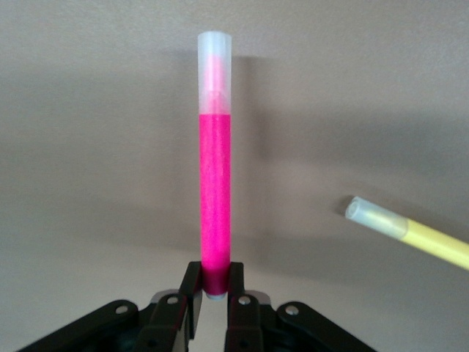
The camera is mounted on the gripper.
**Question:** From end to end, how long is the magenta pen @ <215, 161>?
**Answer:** 0.13 meters

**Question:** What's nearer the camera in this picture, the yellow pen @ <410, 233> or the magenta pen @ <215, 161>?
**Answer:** The magenta pen

